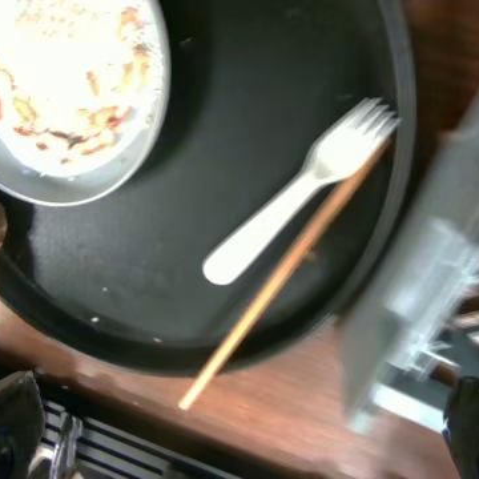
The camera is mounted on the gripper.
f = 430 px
[request] Tell me the distance from the viewpoint to the chopstick at (281, 272). (Unit: centimeters) Roughly is fine.
[reply] 28
[request] Tell me the distance from the viewpoint to the white fork at (297, 200). (Unit: centimeters) Roughly is fine.
[reply] 27
[request] Is the white fork at (297, 200) left or right of the gripper, and by how much in centimeters? Roughly is fine.
[reply] right by 3
[request] Left or right: where is the chopstick at (281, 272) relative to the jaws?
[reply] right
